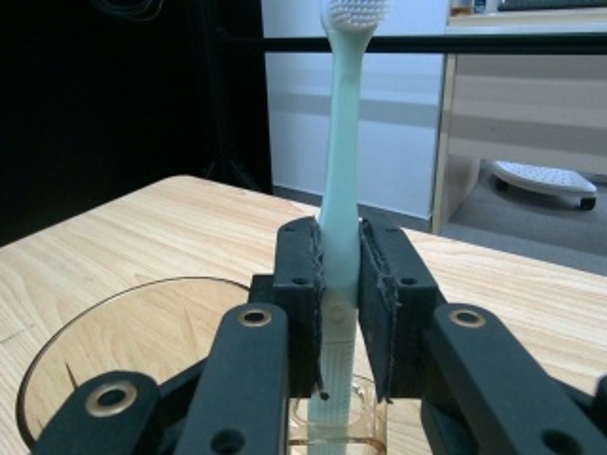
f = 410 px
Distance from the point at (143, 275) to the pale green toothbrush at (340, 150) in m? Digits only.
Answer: 0.293
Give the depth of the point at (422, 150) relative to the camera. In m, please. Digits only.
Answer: 1.405
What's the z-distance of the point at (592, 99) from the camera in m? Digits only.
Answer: 1.104
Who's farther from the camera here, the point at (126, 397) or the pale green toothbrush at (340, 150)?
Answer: pale green toothbrush at (340, 150)
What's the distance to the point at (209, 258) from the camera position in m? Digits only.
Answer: 0.364
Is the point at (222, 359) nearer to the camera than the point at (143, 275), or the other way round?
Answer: point at (222, 359)
